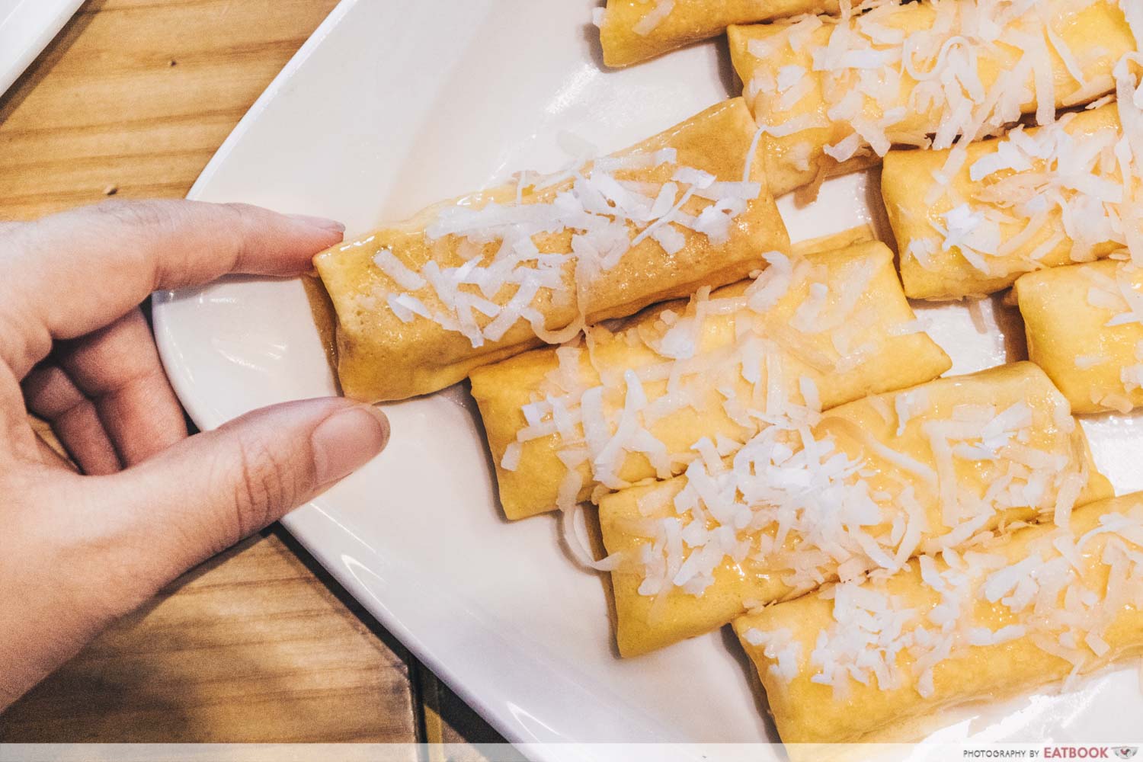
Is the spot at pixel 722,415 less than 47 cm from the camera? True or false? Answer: true
